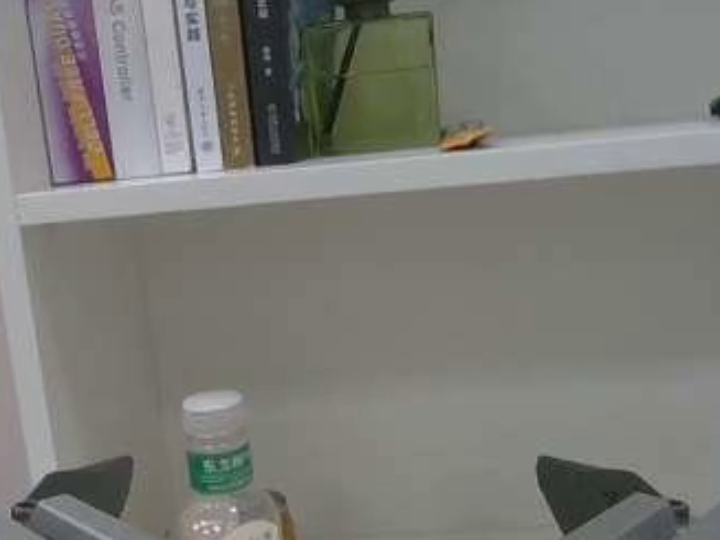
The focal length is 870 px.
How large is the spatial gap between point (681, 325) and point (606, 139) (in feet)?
0.99

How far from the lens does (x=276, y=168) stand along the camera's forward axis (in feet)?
1.68

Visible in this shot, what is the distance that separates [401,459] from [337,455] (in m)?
0.06

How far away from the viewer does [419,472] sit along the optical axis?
761 millimetres

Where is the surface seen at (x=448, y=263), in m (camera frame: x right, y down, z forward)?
(0.072, -0.005, 0.728)

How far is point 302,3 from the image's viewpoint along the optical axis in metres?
0.58

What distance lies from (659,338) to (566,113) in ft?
0.66

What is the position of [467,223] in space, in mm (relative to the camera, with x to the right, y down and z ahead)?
(87, -38, 722)

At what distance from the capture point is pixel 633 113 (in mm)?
704

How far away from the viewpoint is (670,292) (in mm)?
729

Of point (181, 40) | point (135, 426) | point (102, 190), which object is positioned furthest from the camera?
point (135, 426)

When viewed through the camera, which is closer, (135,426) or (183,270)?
(135,426)

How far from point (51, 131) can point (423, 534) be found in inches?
18.40

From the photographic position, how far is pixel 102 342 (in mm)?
614

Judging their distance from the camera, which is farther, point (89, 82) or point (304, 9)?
point (304, 9)

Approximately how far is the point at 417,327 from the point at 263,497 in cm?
23.5

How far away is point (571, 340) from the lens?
738mm

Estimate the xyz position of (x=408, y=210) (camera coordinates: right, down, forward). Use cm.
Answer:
(3.9, -4.9, 72.1)

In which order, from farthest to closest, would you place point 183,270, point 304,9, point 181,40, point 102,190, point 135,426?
point 183,270 → point 135,426 → point 304,9 → point 181,40 → point 102,190

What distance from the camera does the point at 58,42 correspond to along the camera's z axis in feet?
1.73

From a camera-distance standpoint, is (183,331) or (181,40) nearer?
(181,40)

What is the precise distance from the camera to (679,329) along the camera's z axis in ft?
2.41

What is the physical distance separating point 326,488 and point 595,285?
288mm
